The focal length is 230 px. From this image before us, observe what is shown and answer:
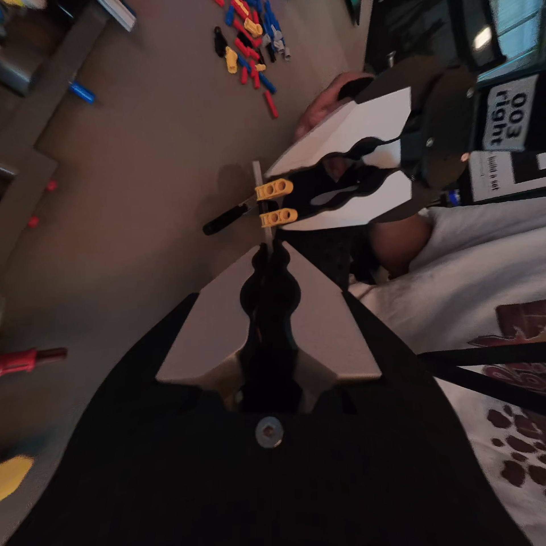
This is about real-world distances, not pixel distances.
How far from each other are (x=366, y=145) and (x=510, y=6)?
7.63m

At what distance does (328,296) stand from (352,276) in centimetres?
35.5

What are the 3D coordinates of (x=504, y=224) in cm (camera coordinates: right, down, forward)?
(32.4, -6.7, 32.1)

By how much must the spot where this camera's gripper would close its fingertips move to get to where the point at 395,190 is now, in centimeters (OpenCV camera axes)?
(8.6, -4.4, 0.9)

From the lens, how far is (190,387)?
2.46 inches

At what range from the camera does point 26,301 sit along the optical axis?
0.278 ft

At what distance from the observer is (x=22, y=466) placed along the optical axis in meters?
0.07

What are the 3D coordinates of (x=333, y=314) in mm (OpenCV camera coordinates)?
(23, 15, 86)

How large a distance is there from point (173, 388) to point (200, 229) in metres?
0.10

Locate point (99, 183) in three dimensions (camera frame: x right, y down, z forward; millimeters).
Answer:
(-81, -42, 107)

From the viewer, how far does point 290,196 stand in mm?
227

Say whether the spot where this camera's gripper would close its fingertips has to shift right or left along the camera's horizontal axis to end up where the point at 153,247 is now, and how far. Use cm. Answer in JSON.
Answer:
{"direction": "left", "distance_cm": 6.3}

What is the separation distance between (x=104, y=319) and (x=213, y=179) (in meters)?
0.11

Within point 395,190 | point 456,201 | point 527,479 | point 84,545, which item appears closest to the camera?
point 84,545

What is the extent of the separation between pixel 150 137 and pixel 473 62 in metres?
1.22

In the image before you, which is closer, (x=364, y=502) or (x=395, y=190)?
(x=364, y=502)

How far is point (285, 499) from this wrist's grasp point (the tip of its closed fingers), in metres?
0.12

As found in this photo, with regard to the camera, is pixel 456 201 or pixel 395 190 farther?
pixel 456 201

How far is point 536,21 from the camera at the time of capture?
416.8 centimetres

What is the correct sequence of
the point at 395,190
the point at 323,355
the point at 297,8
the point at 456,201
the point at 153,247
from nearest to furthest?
1. the point at 323,355
2. the point at 153,247
3. the point at 395,190
4. the point at 297,8
5. the point at 456,201

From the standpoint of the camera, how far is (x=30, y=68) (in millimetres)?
81

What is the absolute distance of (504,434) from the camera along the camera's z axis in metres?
0.20

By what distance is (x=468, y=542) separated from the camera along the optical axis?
3.7cm

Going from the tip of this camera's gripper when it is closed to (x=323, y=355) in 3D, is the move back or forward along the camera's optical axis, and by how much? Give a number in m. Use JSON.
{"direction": "back", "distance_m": 0.082}

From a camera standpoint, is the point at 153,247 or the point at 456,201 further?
the point at 456,201

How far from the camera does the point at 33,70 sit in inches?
3.22

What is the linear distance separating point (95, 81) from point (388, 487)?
0.18m
